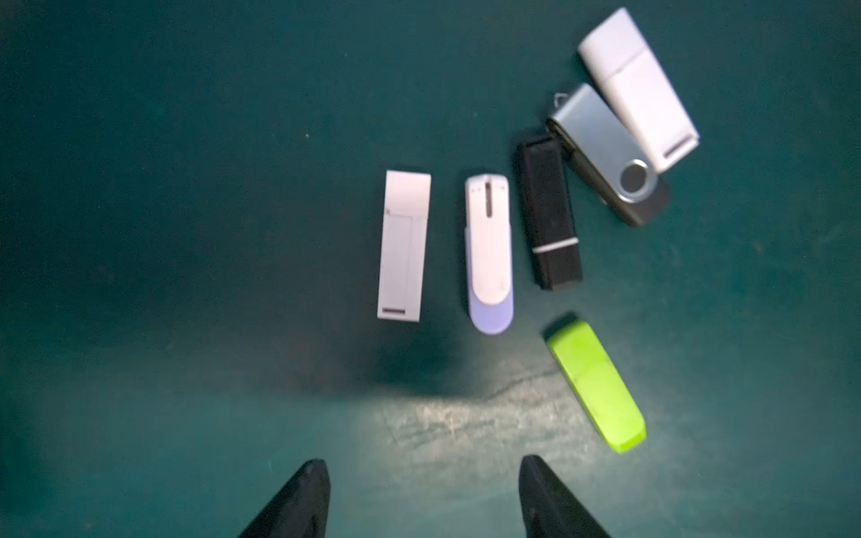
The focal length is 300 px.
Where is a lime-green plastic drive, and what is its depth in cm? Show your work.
Pixel: (597, 386)
Opposite edges: (559, 318), (634, 447)
Size in pixels = √((634 - 559)² + (447 - 318)²) = 149 px
Physical size ≈ 6.3 cm
Depth = focal length × physical size / size in pixels = 300 × 6.3 / 149 = 12.7 cm
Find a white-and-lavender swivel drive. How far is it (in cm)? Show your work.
Pixel: (489, 254)
Opposite edges: (466, 255), (512, 253)
Size in pixels = √((512 - 466)² + (255 - 253)²) = 46 px
Physical size ≈ 1.9 cm
Depth = focal length × physical size / size in pixels = 300 × 1.9 / 46 = 12.4 cm
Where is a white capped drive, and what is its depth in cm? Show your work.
Pixel: (637, 88)
Opposite edges: (598, 25), (680, 159)
Size in pixels = √((680 - 598)² + (159 - 25)²) = 157 px
Physical size ≈ 5.8 cm
Depth = focal length × physical size / size in pixels = 300 × 5.8 / 157 = 11.1 cm
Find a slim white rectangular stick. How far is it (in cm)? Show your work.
Pixel: (404, 245)
Opposite edges: (381, 244), (425, 247)
Size in pixels = √((425 - 381)² + (247 - 244)²) = 44 px
Physical size ≈ 1.8 cm
Depth = focal length × physical size / size in pixels = 300 × 1.8 / 44 = 12.3 cm
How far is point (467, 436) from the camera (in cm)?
14.1
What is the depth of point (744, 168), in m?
0.124
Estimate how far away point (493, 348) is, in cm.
13.5
